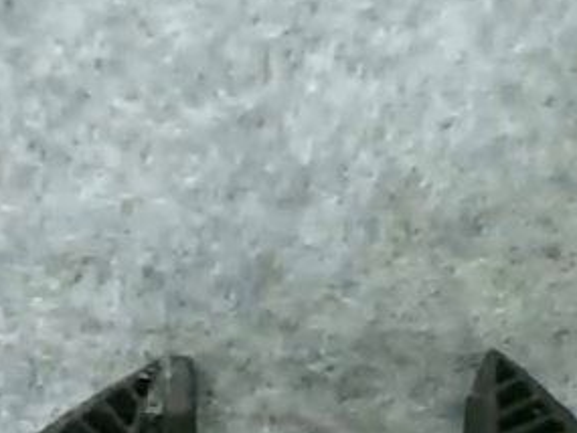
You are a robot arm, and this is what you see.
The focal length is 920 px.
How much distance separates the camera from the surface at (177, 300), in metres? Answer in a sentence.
The distance between the lens and the surface at (177, 300) is 0.121 m.
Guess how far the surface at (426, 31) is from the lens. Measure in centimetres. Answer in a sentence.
From where the picture was taken, the surface at (426, 31) is about 11.7 cm away.
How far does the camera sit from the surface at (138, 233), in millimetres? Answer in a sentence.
The distance from the camera to the surface at (138, 233) is 119 mm.
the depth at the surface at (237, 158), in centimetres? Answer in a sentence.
Looking through the camera, the surface at (237, 158) is about 11.8 cm away.
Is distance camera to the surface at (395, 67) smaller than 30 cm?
yes
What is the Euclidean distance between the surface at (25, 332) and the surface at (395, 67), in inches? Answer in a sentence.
Going straight from the surface at (25, 332) to the surface at (395, 67) covers 2.3 in.
